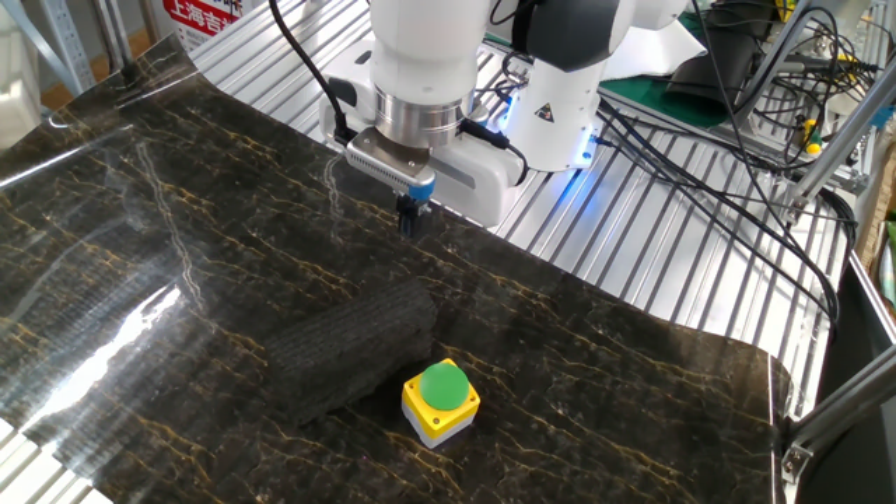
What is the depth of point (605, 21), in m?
0.465
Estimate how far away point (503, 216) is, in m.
0.576
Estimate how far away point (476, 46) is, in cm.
46.8
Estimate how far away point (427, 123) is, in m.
0.504
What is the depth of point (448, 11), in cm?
42.6
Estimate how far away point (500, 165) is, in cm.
53.6
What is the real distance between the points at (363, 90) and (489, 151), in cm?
11.6
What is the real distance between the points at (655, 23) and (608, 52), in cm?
43.5
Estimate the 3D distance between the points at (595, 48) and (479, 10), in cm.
10.0
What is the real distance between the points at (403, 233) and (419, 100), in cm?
21.4
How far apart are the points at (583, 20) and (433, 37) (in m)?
0.112
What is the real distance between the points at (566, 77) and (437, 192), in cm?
49.5
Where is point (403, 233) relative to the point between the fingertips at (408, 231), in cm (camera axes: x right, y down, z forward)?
-0.4, 0.2, -1.0
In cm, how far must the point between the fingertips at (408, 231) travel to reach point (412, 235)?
1.4
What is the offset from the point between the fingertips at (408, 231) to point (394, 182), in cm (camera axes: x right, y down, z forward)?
-1.0, -4.6, -6.4
